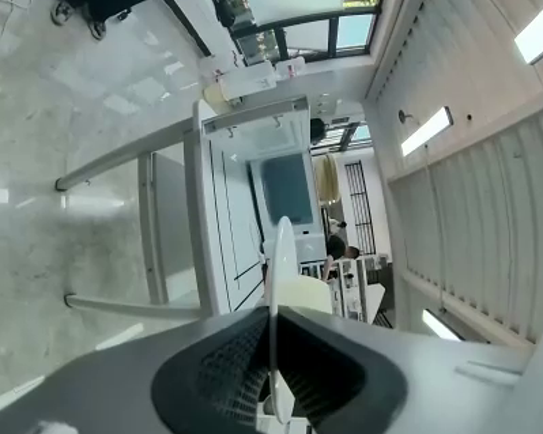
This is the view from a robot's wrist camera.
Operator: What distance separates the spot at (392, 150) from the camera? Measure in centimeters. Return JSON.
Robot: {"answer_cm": 370}
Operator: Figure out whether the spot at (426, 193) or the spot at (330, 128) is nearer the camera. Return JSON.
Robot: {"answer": "spot at (426, 193)"}
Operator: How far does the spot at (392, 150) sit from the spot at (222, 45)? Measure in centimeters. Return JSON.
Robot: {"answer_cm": 357}
